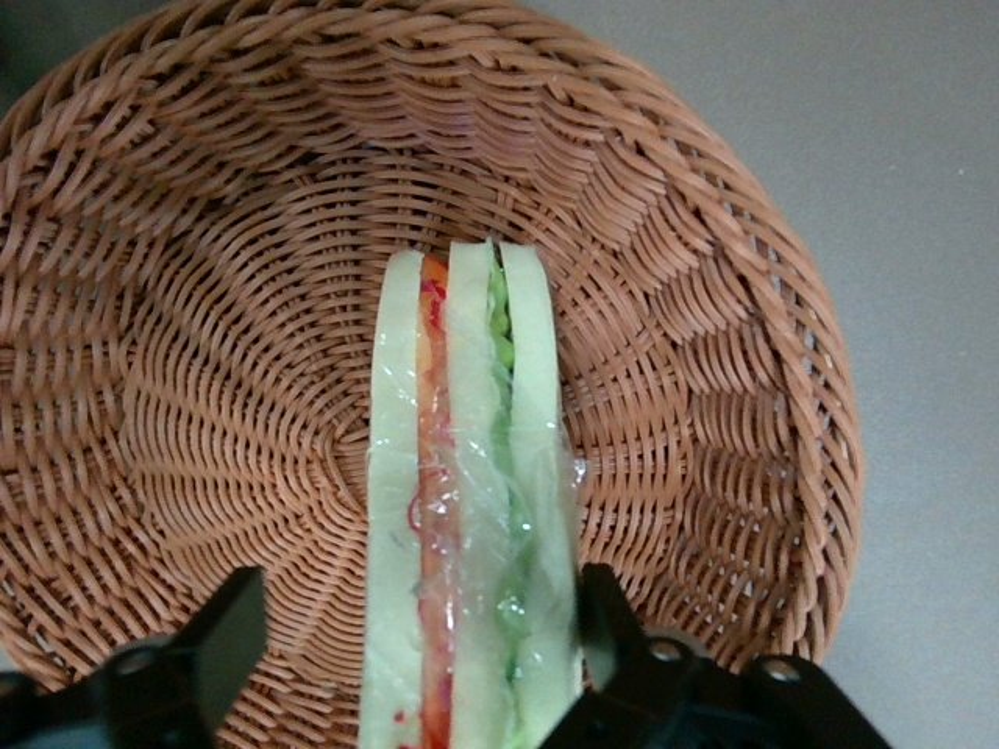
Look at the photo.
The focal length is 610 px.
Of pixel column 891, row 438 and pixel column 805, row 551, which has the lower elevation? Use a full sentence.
The one that's lower is pixel column 891, row 438.
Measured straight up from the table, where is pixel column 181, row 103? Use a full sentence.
Pixel column 181, row 103 is 1.8 inches above the table.
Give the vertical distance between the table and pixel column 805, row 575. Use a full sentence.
Measured up from the table, pixel column 805, row 575 is at 2.3 inches.
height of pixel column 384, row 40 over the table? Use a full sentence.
Measured up from the table, pixel column 384, row 40 is at 2.0 inches.
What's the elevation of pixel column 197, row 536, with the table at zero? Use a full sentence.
Pixel column 197, row 536 is 0.6 inches above the table.
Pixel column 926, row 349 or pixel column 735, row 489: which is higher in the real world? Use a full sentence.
The one that's higher is pixel column 735, row 489.
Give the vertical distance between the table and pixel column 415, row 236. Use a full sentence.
Pixel column 415, row 236 is 0.6 inches above the table.
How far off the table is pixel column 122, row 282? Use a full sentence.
Relative to the table, the height of pixel column 122, row 282 is 0.9 inches.
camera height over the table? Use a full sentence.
The camera is 8.6 inches above the table.
